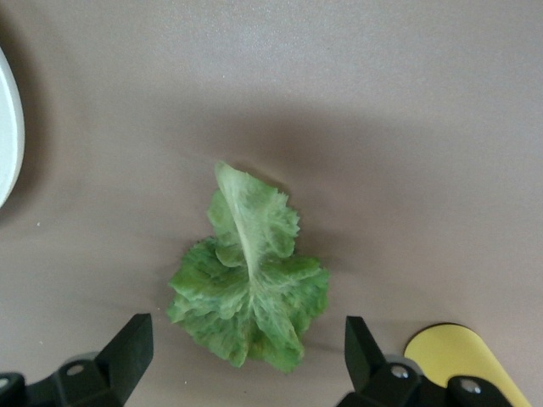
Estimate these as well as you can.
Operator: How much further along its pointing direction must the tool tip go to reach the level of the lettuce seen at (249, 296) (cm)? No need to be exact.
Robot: 7 cm in the pointing direction.
